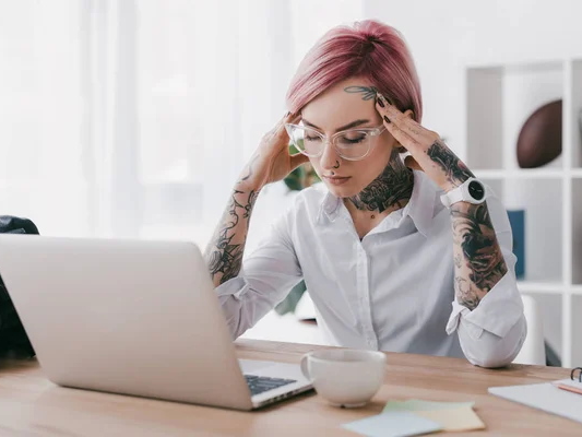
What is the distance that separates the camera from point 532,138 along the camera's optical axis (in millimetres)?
3020

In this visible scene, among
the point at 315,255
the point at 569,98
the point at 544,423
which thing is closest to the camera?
the point at 544,423

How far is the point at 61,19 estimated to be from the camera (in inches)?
128

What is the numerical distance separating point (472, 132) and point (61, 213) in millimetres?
1754

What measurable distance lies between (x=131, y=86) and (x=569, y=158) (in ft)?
6.25

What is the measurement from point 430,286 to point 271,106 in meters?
2.17

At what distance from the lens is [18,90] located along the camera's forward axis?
10.3ft

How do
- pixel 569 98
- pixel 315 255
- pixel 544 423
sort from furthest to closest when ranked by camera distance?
pixel 569 98
pixel 315 255
pixel 544 423

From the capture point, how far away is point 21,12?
312 centimetres

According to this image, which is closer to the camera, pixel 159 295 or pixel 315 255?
pixel 159 295

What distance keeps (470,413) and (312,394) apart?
0.75 feet

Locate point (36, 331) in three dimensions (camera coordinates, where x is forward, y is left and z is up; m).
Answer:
(1.16, 0.39, -0.17)

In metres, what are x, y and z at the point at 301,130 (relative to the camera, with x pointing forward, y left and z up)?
(1.54, -0.02, 0.18)

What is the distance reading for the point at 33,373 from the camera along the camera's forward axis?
129cm

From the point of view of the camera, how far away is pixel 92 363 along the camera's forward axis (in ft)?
3.66

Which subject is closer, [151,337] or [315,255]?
[151,337]

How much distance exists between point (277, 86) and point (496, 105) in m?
1.07

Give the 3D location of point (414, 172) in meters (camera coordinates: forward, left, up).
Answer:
(1.71, -0.28, 0.10)

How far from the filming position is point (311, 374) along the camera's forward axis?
102 centimetres

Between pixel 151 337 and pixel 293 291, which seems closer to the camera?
pixel 151 337

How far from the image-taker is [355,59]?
1531mm

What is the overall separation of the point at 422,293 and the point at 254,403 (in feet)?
2.37

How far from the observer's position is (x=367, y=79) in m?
1.53
